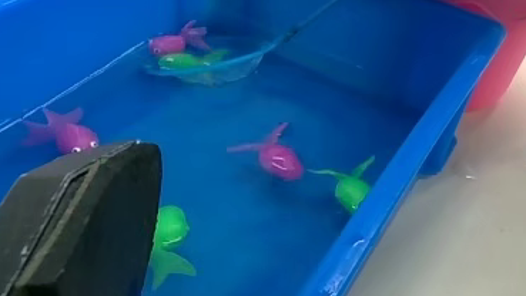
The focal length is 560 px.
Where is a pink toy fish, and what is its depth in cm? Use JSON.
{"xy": [63, 130], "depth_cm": 26.5}
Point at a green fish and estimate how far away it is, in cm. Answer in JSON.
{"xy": [348, 189], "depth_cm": 26.1}
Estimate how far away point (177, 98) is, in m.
0.31
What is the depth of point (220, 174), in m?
0.26
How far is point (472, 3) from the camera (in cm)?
27.6
